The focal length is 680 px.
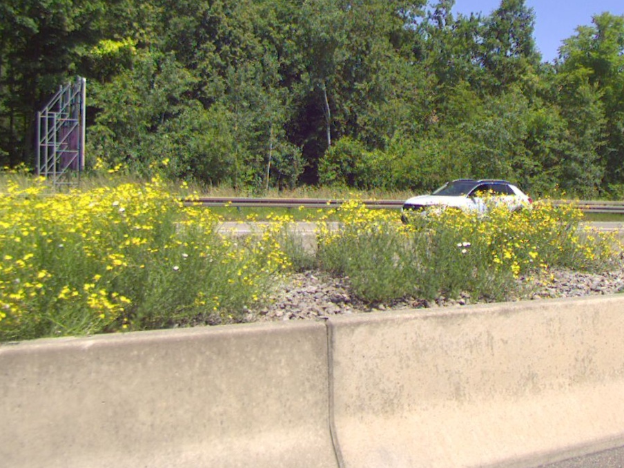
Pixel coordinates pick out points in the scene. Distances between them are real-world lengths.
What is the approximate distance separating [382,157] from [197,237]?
34.5 m

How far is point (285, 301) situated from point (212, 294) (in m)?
0.53

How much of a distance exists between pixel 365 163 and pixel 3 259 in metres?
35.8

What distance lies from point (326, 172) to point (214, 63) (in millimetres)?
8574

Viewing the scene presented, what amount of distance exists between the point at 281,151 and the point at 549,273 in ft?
115

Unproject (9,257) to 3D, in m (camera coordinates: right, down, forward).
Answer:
(-1.37, 0.10, 3.08)

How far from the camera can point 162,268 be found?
12.7 feet

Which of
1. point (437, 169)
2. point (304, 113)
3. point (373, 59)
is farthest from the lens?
point (304, 113)

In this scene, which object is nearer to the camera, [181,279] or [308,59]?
[181,279]

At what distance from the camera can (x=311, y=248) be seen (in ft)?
17.2

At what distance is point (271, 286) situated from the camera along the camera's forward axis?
4053 millimetres

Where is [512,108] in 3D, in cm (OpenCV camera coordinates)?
(1155, -698, 3884)

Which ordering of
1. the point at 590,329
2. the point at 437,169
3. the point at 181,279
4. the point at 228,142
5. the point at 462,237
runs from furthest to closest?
1. the point at 228,142
2. the point at 437,169
3. the point at 462,237
4. the point at 590,329
5. the point at 181,279

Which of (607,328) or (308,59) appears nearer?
(607,328)

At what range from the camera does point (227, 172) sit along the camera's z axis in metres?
32.9

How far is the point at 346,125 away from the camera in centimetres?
4144

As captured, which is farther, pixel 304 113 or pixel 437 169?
pixel 304 113

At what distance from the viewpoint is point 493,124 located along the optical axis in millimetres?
40808

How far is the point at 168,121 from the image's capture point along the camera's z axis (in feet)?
117

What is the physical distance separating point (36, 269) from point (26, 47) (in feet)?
118

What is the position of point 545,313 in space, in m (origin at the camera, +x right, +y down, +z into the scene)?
(1.39, 0.45, 4.08)

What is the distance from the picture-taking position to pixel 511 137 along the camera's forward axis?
39.7m

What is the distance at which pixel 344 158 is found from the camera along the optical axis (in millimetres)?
39575
